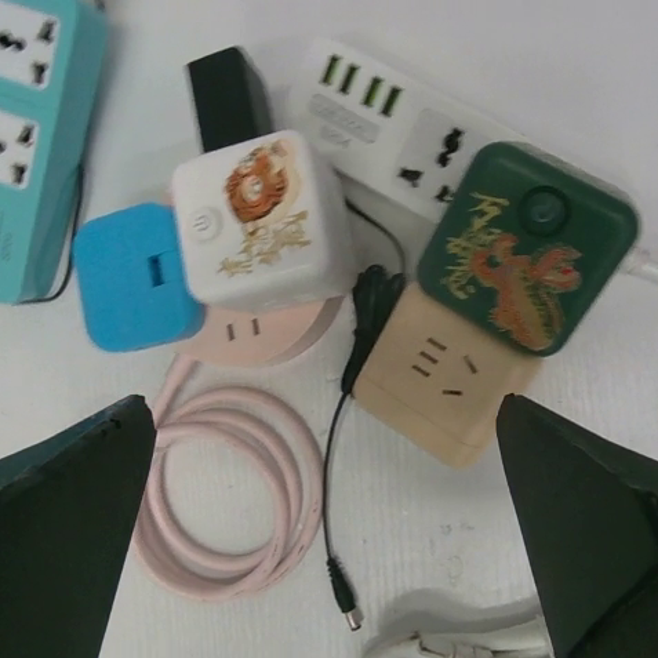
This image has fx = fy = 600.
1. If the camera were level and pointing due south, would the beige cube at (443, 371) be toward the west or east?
west
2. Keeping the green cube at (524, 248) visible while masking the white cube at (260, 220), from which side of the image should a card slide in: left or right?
left
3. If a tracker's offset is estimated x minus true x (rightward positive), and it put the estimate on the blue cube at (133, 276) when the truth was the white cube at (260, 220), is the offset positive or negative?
negative
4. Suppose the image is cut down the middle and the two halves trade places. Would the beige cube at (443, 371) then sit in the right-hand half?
no
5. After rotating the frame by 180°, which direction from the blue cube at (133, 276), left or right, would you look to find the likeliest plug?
left
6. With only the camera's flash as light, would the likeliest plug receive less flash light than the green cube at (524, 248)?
yes
